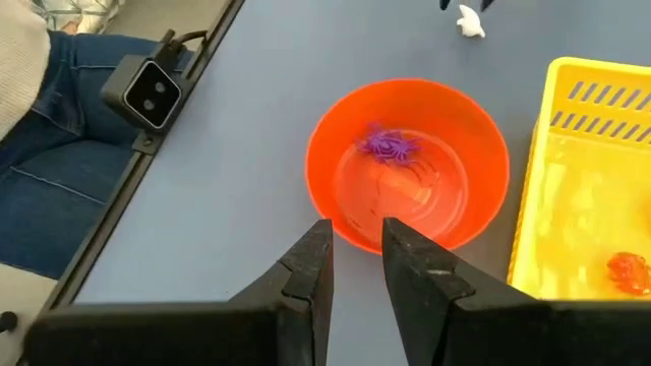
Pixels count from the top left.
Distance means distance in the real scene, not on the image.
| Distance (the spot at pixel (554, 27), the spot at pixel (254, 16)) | 27 cm |
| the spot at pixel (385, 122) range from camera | 24 cm |
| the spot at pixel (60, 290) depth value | 25 cm |
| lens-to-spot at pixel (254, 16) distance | 34 cm |
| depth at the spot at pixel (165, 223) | 26 cm |
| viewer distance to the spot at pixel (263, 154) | 27 cm |
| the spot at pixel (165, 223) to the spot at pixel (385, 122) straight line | 19 cm |
